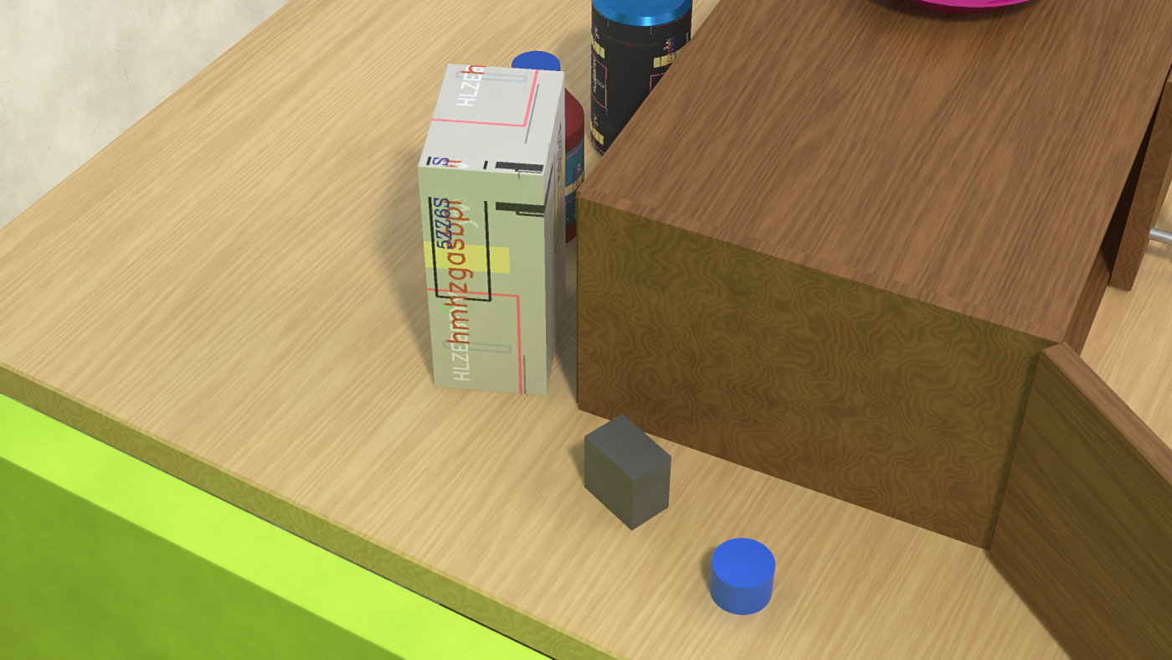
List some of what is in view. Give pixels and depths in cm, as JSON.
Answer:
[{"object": "block", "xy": [627, 471], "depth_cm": 95.0}, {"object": "can", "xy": [630, 58], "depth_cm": 114.3}]

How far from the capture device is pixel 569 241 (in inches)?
45.38

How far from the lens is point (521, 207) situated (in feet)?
3.12

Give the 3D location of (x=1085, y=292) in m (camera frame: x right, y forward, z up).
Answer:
(0.314, 1.105, 0.023)

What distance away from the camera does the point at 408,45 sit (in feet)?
4.31

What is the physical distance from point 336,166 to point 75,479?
695mm

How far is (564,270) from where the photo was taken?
3.611 feet

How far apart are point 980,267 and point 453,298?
0.977ft

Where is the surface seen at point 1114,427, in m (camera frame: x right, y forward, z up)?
(0.245, 0.814, -0.045)

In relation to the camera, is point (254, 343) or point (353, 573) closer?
point (353, 573)

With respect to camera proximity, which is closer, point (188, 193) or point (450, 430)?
point (450, 430)

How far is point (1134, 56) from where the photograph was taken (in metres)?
1.03

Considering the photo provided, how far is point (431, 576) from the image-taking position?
961 mm

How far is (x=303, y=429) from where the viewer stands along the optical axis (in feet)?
3.38

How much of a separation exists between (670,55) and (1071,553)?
437 mm

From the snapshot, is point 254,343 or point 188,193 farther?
point 188,193

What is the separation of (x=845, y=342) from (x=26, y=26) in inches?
22.23

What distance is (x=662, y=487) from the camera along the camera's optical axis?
0.97m
